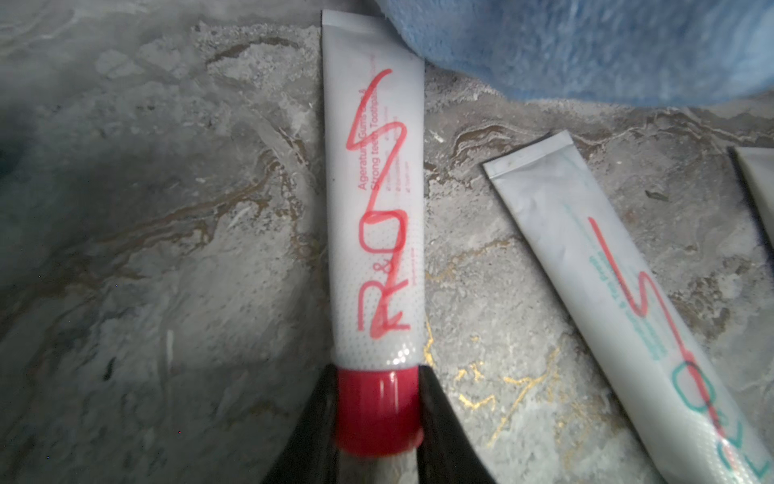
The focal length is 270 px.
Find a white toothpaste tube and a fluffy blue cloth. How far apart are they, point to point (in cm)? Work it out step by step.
White toothpaste tube: pixel (702, 442), depth ≈ 9.5 cm
Fluffy blue cloth: pixel (641, 53), depth ≈ 5.8 cm
Difference across the image ≈ 11.9 cm
Depth difference = 9.5 − 5.8 = 3.7 cm
Straight-line distance = √(difference across the image² + depth difference²) = √(11.9² + 3.7²) = 12.5 cm
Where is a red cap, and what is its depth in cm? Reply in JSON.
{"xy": [377, 419], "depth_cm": 7.8}
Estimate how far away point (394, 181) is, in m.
0.098
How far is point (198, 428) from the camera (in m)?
0.090
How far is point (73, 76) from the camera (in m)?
0.104
